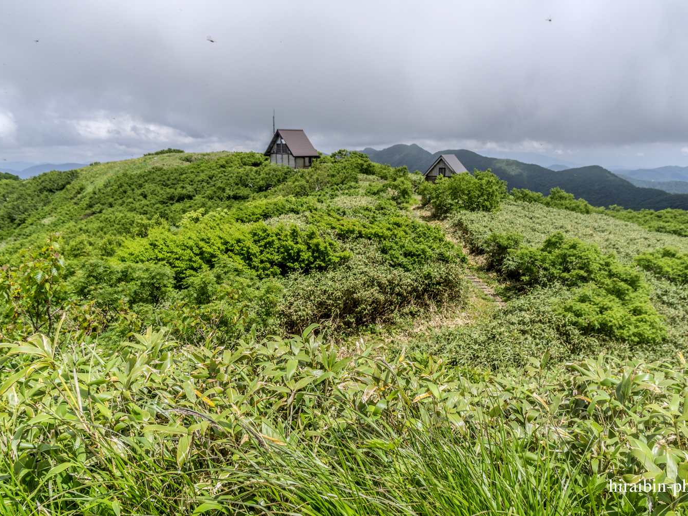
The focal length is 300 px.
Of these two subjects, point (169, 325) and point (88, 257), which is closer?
point (169, 325)

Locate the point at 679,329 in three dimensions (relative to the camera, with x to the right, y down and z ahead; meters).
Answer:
(6.58, 1.41, 5.65)

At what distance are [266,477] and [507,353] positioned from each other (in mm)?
5057

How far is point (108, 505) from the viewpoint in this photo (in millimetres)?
1066

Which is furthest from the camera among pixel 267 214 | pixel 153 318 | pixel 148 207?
pixel 148 207

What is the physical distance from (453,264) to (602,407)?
22.2ft

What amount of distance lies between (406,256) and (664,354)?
523cm

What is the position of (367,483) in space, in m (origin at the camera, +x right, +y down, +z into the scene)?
(0.09, 0.79, 1.06)

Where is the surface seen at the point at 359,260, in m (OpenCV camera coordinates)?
(0.42, 0.06, 7.86)

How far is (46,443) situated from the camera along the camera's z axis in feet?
3.51

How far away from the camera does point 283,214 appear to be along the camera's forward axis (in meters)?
11.7

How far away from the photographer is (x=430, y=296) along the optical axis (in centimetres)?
747

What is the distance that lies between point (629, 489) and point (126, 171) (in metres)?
41.7

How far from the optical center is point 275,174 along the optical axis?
25724 mm

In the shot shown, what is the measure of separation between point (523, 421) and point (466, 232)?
1286 cm

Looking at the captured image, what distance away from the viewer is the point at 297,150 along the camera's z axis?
3185 centimetres

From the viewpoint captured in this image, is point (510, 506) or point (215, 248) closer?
point (510, 506)

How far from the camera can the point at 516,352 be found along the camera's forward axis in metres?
4.97

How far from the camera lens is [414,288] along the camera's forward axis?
7.16 meters

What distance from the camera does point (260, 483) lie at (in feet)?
3.37

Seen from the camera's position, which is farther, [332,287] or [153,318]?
[332,287]

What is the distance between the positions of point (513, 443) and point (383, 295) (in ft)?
18.2

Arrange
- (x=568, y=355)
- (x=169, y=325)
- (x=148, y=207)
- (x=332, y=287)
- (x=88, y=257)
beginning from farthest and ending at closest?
1. (x=148, y=207)
2. (x=88, y=257)
3. (x=332, y=287)
4. (x=568, y=355)
5. (x=169, y=325)
